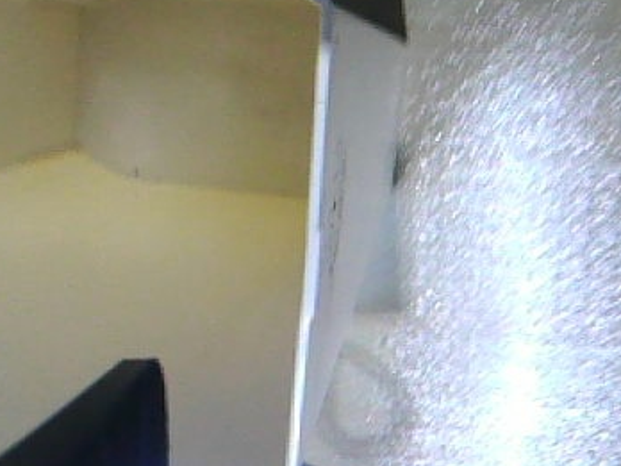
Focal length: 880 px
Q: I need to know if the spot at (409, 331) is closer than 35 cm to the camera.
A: no
